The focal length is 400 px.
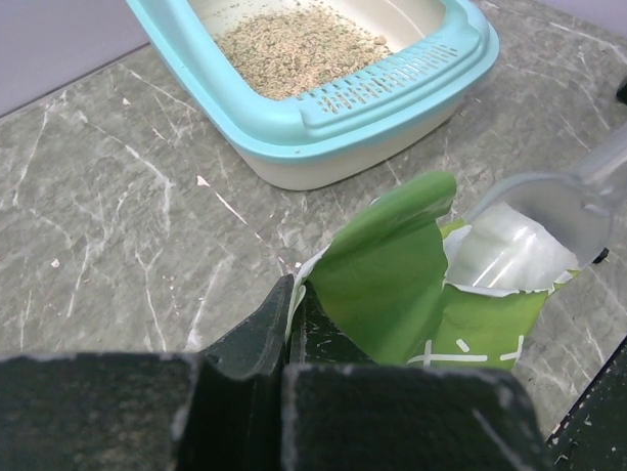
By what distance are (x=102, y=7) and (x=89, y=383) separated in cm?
70.9

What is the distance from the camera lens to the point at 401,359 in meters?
0.162

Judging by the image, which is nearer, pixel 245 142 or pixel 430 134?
pixel 245 142

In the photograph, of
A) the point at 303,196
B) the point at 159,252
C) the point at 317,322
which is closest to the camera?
the point at 317,322

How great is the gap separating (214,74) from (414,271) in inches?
12.66

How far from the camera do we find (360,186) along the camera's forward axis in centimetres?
45.6

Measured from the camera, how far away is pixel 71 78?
0.589 m

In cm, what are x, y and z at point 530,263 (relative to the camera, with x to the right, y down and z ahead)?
(10.3, 1.3, 18.9)

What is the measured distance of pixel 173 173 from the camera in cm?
48.1

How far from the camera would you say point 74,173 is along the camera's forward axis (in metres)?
0.489

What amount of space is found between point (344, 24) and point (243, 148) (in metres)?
0.368

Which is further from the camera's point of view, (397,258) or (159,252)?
(159,252)

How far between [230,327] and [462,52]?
0.357 m

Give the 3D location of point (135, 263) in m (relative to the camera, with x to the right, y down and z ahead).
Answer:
(-0.187, 0.030, 0.418)

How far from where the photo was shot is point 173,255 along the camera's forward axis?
42.1cm

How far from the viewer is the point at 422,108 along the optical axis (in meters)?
0.387

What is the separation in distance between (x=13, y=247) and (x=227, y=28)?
0.435 m

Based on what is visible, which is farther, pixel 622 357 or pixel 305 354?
pixel 622 357

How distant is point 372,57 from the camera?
57.2 cm

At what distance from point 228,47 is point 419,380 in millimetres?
645

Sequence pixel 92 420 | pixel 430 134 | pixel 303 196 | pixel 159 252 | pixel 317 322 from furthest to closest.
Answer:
pixel 430 134 > pixel 303 196 > pixel 159 252 > pixel 317 322 > pixel 92 420

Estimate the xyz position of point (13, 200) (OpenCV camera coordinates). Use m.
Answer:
(-0.357, -0.042, 0.472)

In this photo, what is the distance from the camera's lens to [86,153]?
1.661 ft
